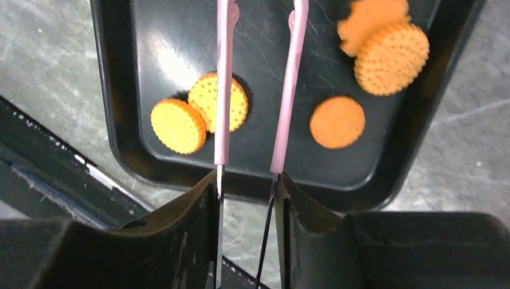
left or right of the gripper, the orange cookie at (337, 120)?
right

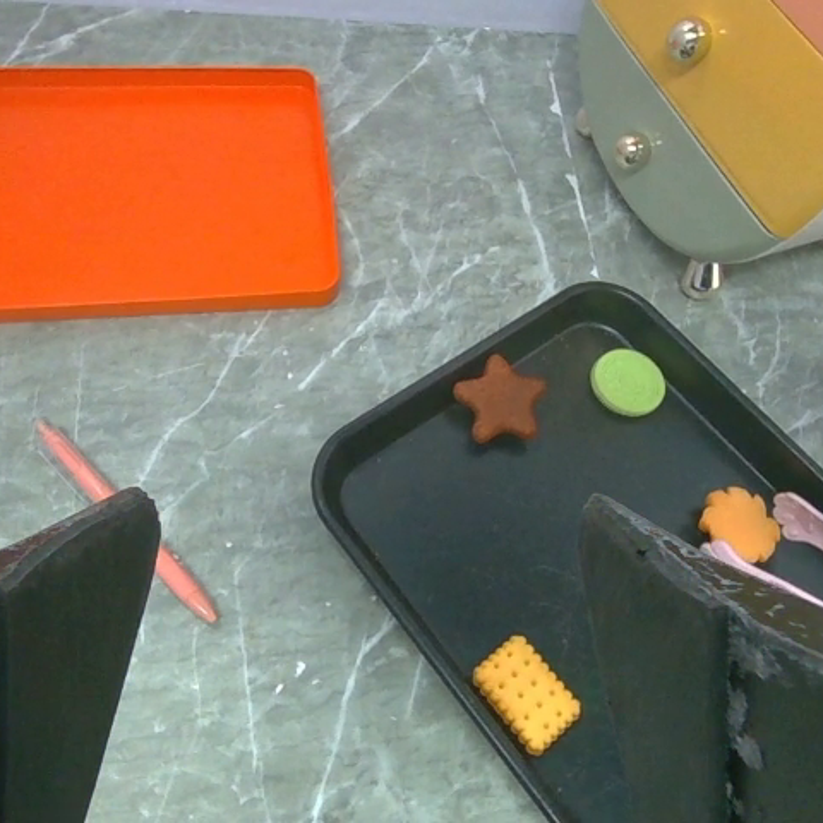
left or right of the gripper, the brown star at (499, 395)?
right

